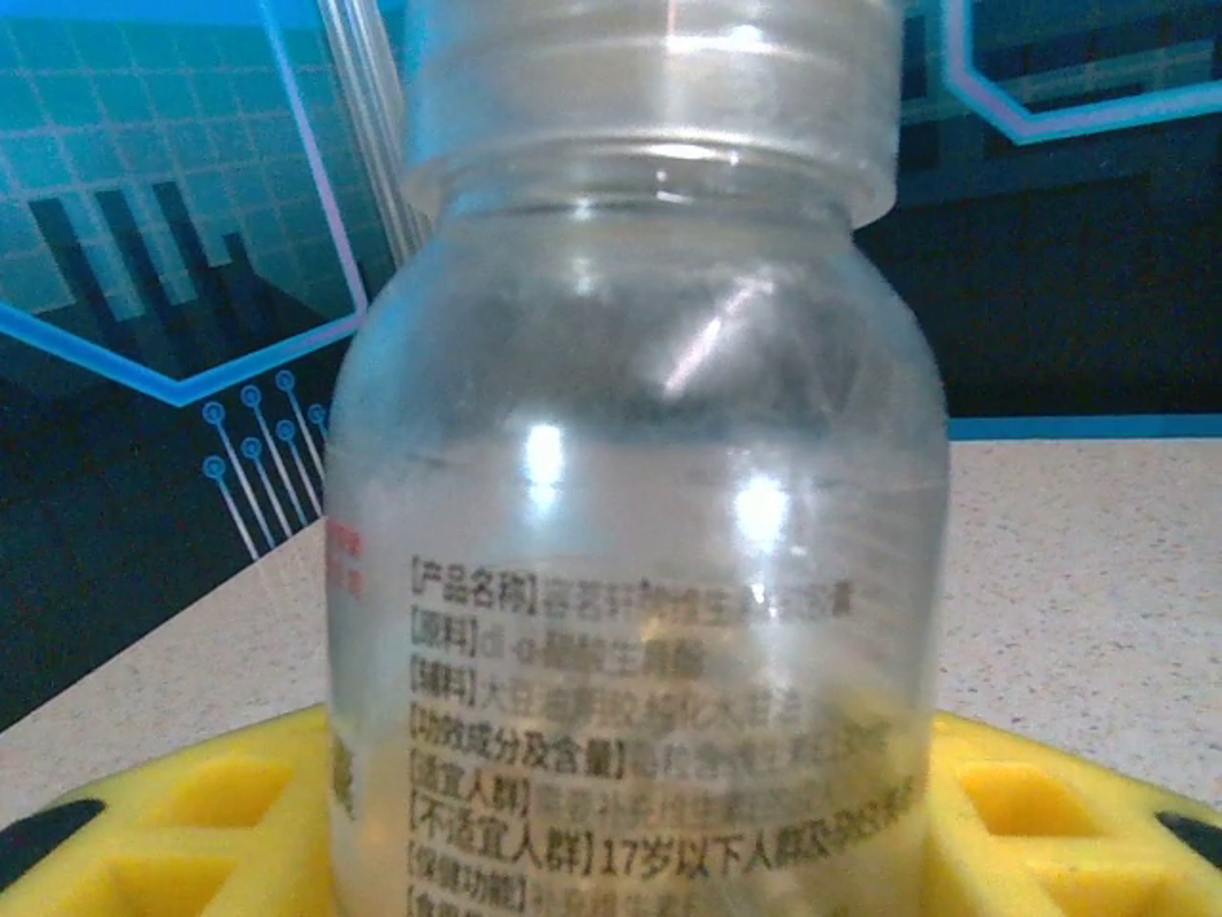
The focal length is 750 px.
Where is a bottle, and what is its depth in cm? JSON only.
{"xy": [638, 444], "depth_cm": 4.9}
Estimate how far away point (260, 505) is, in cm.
61.8
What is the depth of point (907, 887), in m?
0.06
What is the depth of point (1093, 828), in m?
0.06
